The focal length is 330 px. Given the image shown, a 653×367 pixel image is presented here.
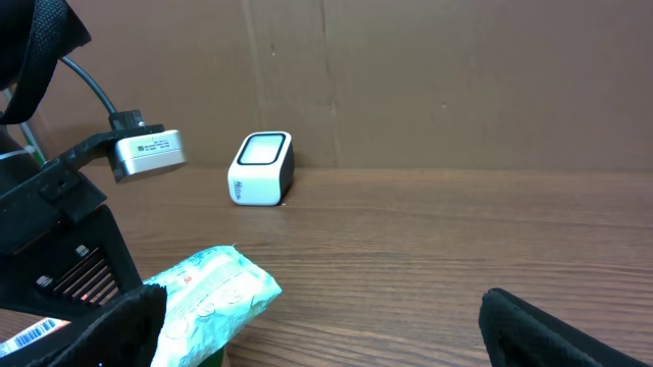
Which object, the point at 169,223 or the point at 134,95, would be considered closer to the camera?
the point at 169,223

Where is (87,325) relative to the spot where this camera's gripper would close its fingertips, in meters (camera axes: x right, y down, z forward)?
(-0.049, -0.005, -0.027)

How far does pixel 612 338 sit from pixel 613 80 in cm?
38.8

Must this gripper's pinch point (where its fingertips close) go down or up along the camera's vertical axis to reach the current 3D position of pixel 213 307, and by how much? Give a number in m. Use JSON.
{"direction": "down", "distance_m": 0.043}

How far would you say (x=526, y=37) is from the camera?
480 millimetres

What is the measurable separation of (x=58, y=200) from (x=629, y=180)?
26.64 inches

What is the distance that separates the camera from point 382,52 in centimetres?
54.2

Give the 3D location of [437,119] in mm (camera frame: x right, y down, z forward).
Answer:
(194, -106, 564)

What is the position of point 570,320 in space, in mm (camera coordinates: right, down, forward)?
(218, 122, 289)

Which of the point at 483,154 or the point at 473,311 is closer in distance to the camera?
the point at 473,311

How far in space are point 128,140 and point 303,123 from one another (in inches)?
17.67

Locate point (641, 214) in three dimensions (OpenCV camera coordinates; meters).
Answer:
(0.402, 0.041, 0.416)

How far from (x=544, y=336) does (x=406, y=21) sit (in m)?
0.53

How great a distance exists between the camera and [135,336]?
82 millimetres

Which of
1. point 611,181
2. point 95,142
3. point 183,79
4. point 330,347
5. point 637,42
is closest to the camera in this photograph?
point 95,142

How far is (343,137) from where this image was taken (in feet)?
2.05

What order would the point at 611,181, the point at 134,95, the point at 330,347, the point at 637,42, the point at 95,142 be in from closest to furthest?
the point at 95,142
the point at 330,347
the point at 637,42
the point at 611,181
the point at 134,95

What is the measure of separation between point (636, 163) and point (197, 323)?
655 mm

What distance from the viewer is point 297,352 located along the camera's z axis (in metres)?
0.29

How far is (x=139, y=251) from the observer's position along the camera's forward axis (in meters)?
0.46

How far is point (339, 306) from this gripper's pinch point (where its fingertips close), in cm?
25.4

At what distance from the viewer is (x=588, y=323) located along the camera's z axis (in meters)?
0.28

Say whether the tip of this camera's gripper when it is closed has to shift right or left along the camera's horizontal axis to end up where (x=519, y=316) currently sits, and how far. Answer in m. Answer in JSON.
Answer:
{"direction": "right", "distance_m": 0.046}

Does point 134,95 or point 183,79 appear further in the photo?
point 134,95

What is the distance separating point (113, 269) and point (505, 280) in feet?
1.14

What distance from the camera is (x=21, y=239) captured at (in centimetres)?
15.4

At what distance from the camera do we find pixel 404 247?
1.336ft
